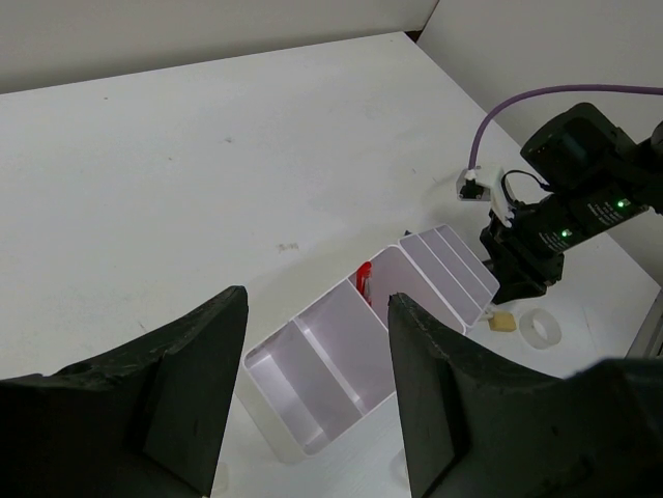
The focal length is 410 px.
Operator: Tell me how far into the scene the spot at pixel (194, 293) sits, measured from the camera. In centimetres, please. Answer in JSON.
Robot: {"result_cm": 40.1}
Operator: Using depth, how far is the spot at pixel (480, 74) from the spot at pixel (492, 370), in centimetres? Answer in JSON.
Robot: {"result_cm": 90.1}
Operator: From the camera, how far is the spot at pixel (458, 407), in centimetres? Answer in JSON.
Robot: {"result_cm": 6.6}
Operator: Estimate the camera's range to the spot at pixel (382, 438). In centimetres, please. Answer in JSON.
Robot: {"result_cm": 39.4}
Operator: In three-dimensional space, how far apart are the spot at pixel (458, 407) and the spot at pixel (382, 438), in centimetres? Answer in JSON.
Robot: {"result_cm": 36.3}
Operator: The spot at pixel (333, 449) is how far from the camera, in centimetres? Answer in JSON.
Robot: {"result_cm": 37.2}
